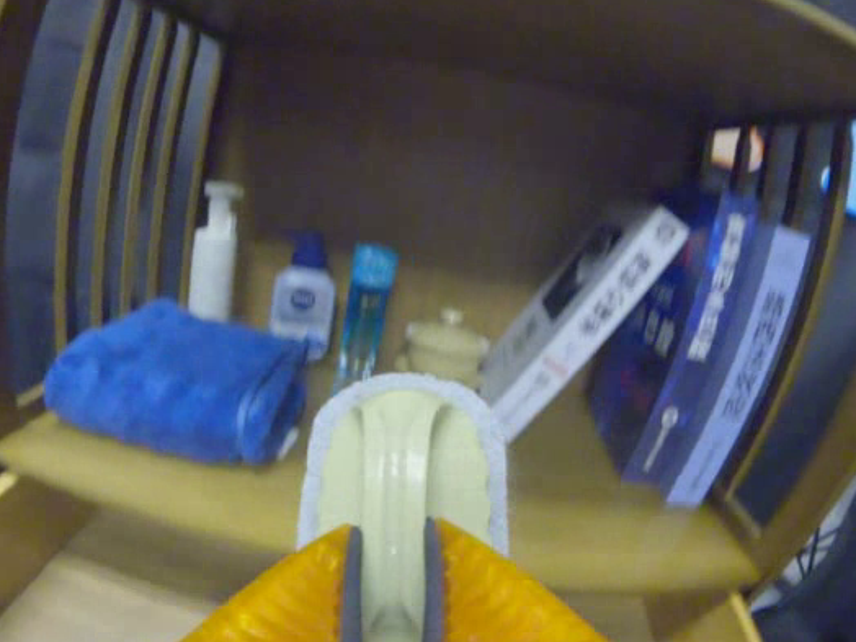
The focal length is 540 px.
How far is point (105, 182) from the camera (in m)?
0.353
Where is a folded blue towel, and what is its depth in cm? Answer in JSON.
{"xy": [178, 383], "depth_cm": 32.7}
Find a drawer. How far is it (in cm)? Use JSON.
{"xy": [25, 634], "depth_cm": 24.4}
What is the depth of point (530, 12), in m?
0.293
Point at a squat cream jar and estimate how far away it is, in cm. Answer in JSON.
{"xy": [446, 347], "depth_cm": 48.3}
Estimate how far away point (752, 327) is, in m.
0.316
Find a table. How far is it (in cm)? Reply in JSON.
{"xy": [600, 525], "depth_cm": 33.5}
